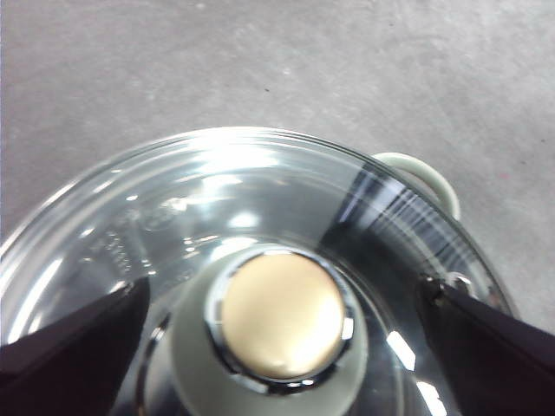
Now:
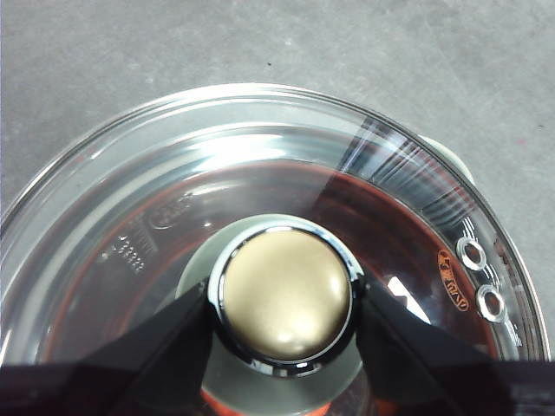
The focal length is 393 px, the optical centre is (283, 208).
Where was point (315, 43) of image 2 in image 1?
[311, 74]
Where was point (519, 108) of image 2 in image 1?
[503, 145]
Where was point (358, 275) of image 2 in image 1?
moved
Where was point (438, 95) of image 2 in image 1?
[426, 129]
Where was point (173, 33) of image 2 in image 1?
[177, 56]
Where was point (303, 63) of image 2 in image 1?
[299, 91]
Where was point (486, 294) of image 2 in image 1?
hidden
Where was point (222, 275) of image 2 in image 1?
moved
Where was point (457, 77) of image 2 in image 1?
[444, 113]
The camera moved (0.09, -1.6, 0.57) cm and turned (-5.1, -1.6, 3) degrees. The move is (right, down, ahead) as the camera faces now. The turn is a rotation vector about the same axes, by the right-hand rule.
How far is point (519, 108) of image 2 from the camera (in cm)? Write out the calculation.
In image 1: (503, 145)
Lens distortion: small
With the camera's turn undone = (503, 145) rotated by (5.1, 1.6, -3) degrees = (518, 95)
Disparity in y = 95 - 108 = -13 px
Pixels from centre = 95 - 208 = -113 px
Depth = (focal length × move down - pixels from centre × move ahead) / disparity = (393 × (-1.6) - (-113) × 0.57) / (-13) = (-628.8 - (-64.41)) / (-13) = -564.39 / (-13) = 43.4 cm
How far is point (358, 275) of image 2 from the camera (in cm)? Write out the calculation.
In image 1: it moved, so can't triangulate
Depth by eye ≈ 12.1 cm
